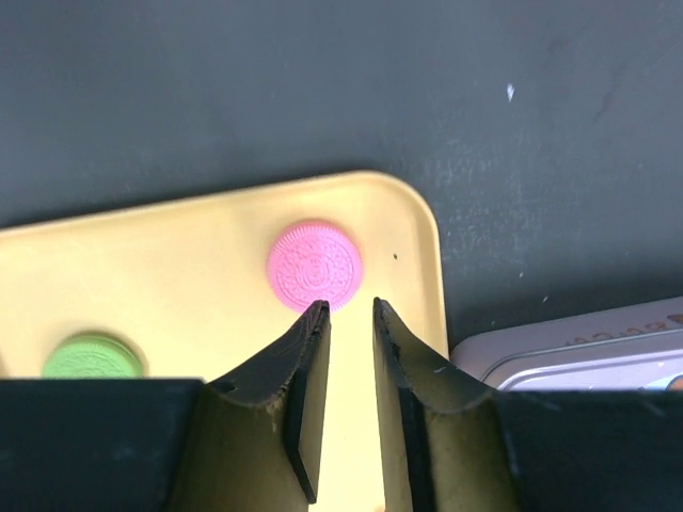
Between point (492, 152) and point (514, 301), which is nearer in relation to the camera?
point (492, 152)

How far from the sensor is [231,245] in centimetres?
18.9

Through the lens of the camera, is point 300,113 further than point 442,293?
No

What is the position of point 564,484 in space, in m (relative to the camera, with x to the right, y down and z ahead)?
(0.015, 0.016, 0.029)

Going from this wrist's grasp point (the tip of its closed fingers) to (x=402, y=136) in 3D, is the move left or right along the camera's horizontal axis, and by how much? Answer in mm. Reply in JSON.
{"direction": "right", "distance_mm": 24}

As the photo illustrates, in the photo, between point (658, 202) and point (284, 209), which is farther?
point (658, 202)

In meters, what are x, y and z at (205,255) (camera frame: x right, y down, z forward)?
(-0.064, -0.001, 0.189)

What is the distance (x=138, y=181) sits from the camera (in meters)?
0.18

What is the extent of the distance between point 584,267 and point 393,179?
4.45 inches

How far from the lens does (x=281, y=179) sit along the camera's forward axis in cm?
18.8

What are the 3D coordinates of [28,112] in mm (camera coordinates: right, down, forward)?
(-132, -60, 170)

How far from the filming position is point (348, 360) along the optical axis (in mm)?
212

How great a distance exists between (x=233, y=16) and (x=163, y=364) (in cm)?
16.0

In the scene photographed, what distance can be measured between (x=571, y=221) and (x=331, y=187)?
0.12 meters

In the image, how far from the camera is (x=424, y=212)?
0.19m

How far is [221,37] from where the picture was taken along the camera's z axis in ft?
0.56

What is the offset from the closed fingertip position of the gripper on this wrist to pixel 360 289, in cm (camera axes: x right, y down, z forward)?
(0.5, -0.3, 5.2)

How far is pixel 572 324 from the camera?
21.2 cm

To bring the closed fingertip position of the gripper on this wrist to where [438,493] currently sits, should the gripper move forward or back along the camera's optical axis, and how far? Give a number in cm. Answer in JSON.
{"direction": "back", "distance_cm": 10.2}

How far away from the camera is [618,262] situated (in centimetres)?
21.5

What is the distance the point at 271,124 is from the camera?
18.0 centimetres

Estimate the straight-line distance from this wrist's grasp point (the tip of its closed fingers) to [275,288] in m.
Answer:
0.05

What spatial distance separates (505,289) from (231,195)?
142mm

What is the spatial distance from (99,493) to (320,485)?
0.767ft

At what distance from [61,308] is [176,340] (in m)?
0.05
